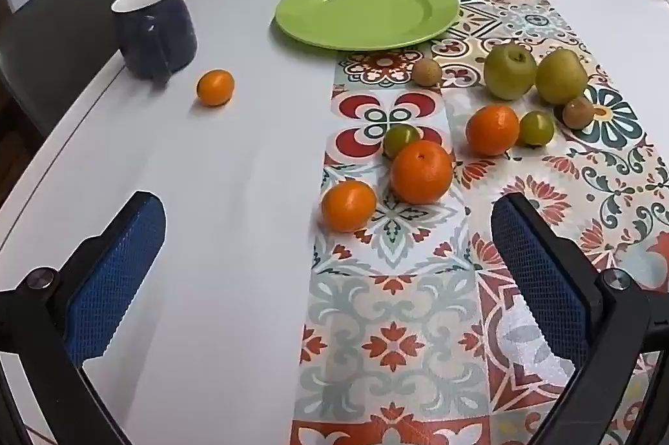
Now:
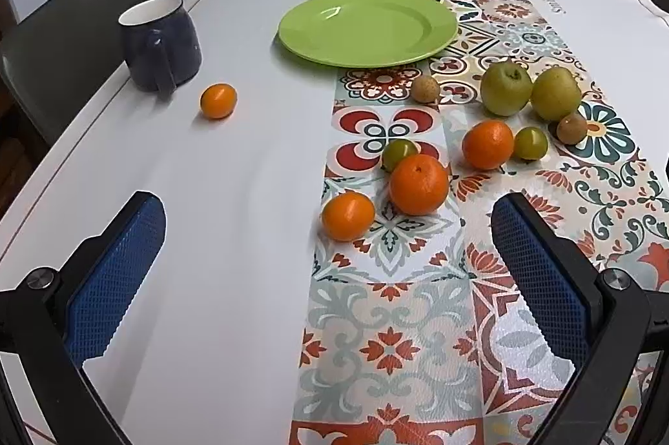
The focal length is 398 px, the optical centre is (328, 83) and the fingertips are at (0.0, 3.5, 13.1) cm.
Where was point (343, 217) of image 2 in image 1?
[343, 206]
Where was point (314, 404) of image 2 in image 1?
[316, 403]
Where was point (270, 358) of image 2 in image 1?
[269, 354]
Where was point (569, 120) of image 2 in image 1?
[575, 104]
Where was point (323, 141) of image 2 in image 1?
[323, 127]
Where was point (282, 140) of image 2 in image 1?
[280, 126]
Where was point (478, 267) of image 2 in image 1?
[484, 258]
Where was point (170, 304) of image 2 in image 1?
[171, 303]
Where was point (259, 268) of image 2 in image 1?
[257, 261]
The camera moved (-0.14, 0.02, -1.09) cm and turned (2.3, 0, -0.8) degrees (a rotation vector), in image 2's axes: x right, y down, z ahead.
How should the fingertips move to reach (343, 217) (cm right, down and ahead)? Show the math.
Same point in image 1: (343, 206)
Lens distortion: small
Corrected for the turn = (343, 206) rotated by (-2.3, 0, 0.8) degrees = (341, 224)
Shift in y = 224 - 217 = 7 px, too small to triangulate
Estimated depth ≈ 23.9 cm
Right of the camera ≈ 1.0 cm
Down from the camera ≈ 8.4 cm
From the fingertips = (right, down, depth) - fingertips = (1.0, 8.4, 23.9) - (0.0, 3.5, 13.1) = (1.0, 4.9, 10.8) cm
Between the fingers? no
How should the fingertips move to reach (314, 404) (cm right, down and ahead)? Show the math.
Same point in image 1: (316, 403)
Lens distortion: noticeable, but triangulation still works here
Corrected for the turn = (316, 403) rotated by (-2.3, 0, 0.8) degrees = (311, 430)
Shift in y = 430 - 404 = 26 px
Pixels from centre = 430 - 83 = 347 px
Depth = (focal length * move down - pixels from centre * move ahead) / shift = (398 * 0.02 - 347 * (-1.09)) / 26 = (7.96 - (-378.23)) / 26 = 386.19 / 26 = 14.9 cm
Right of the camera ≈ -0.7 cm
Down from the camera ≈ 15.9 cm
From the fingertips = (right, down, depth) - fingertips = (-0.7, 15.9, 14.9) - (0.0, 3.5, 13.1) = (-0.7, 12.4, 1.8) cm
Between the fingers? no
